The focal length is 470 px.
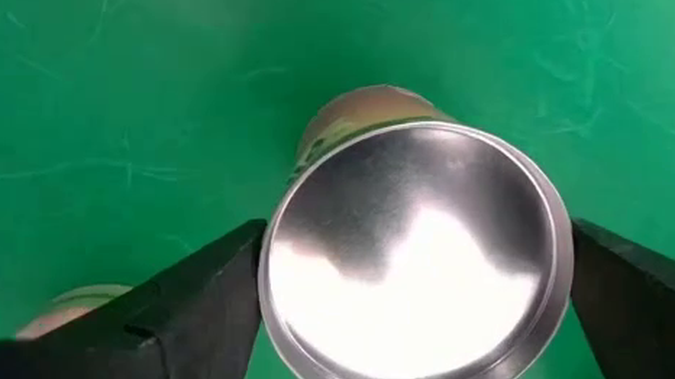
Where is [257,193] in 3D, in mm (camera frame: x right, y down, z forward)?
(-33, 1, 202)

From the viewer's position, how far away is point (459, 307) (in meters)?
0.106

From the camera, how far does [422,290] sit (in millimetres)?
105

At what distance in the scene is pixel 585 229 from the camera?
3.70 inches

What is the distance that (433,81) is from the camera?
0.186m

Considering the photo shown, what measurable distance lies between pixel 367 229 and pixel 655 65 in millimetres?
161

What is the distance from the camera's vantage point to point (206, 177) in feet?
0.658

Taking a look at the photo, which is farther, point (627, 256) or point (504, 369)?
point (504, 369)

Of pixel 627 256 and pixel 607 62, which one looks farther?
pixel 607 62

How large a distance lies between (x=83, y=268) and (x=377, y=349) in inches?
6.24

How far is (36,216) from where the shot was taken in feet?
0.680

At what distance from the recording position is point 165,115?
7.61 inches

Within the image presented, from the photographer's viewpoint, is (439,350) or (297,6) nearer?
(439,350)

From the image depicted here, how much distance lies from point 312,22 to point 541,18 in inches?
3.58

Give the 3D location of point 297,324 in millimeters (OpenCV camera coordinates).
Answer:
(-8, 29, 104)

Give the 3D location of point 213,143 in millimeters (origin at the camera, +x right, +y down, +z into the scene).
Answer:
(-49, -19, 196)

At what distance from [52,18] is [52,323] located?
11.6 cm

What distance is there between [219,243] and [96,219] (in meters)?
0.136

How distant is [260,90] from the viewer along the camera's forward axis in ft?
0.622

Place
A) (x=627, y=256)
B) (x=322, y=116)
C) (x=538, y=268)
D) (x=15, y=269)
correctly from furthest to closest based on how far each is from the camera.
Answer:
(x=15, y=269) > (x=322, y=116) > (x=538, y=268) > (x=627, y=256)

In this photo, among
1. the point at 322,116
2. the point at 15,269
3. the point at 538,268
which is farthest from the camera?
the point at 15,269

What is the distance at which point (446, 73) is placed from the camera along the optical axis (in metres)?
0.185
